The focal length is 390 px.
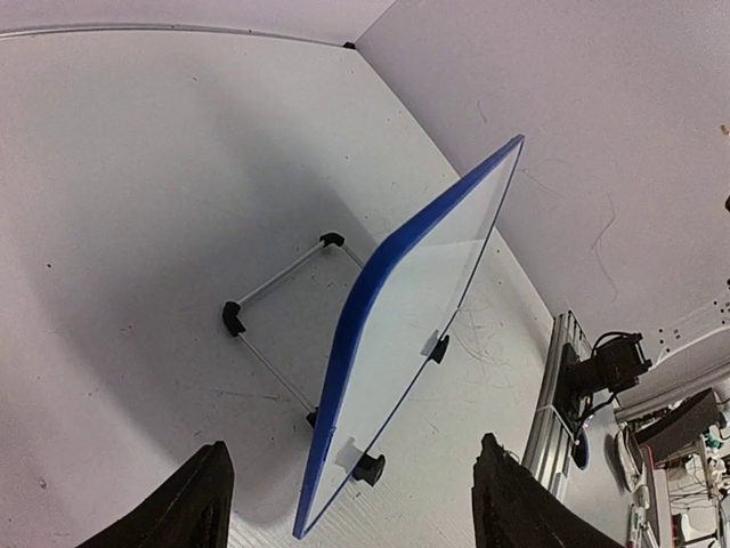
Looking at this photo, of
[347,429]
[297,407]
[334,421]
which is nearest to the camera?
[334,421]

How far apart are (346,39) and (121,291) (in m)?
0.733

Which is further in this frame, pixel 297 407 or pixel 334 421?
pixel 297 407

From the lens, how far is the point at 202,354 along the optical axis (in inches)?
9.73

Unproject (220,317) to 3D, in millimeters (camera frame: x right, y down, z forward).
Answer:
(-98, 37, 270)

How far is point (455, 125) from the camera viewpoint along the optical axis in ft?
2.400

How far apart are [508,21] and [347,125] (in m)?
0.408

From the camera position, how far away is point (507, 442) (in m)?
0.424

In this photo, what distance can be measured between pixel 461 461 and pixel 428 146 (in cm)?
55.4

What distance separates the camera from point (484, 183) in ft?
0.591

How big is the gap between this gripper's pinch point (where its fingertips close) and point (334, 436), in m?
0.035

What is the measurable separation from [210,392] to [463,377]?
0.973 ft

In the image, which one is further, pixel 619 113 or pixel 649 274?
pixel 649 274

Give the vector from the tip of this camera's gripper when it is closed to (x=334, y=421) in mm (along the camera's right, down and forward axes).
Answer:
(-7, -4, 21)

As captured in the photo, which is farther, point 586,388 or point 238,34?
point 586,388

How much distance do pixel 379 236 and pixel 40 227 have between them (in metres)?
0.346

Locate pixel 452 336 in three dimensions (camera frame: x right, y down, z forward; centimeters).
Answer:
(11.7, 8.3, 45.3)

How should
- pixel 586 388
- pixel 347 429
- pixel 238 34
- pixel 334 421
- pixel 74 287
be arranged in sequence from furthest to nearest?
pixel 586 388, pixel 238 34, pixel 74 287, pixel 347 429, pixel 334 421

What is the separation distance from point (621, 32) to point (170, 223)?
76.8 cm

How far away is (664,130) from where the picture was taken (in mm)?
522

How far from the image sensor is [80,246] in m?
0.219

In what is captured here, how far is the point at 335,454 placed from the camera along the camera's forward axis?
0.151 metres

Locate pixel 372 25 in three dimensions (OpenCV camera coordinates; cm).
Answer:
(3.8, -52.9, 74.0)

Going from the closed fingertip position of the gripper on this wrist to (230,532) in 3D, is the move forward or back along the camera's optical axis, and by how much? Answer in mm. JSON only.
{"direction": "forward", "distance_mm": 102}

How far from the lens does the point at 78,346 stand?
19.2 centimetres

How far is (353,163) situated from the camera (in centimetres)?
49.2

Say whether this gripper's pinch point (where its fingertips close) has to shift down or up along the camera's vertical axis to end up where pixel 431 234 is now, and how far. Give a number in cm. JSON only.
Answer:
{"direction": "up", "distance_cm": 6.2}
